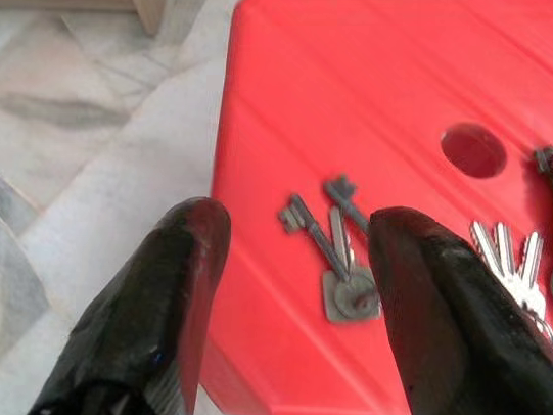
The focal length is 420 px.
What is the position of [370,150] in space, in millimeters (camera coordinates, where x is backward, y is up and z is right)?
(-204, 28, 46)

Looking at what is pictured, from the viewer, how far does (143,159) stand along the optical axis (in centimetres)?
70.3

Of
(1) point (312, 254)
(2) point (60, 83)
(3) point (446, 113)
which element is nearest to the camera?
(1) point (312, 254)

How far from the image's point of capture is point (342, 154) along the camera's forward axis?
20.3 centimetres

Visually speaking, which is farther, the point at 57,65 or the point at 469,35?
the point at 57,65

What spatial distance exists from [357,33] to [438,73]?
50 millimetres

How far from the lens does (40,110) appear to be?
0.743m

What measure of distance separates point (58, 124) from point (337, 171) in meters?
0.694

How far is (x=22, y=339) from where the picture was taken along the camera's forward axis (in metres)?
0.611

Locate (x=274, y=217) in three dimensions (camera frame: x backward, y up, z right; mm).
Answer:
(-193, -5, -1)

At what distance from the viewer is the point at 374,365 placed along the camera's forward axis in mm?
170

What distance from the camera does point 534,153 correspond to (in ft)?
0.659

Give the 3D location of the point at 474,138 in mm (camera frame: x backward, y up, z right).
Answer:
(-207, 35, 100)

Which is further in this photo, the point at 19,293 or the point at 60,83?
the point at 60,83

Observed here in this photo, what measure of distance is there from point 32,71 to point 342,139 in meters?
0.796

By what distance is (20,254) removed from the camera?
65.3 centimetres

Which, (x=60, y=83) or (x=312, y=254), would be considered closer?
(x=312, y=254)

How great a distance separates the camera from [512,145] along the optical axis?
0.204 m

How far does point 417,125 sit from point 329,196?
0.200ft

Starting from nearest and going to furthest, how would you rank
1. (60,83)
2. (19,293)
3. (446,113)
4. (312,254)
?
(312,254) < (446,113) < (19,293) < (60,83)

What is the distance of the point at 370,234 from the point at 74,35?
0.887 m

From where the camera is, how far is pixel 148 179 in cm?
69.0

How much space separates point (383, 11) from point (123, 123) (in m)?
0.600
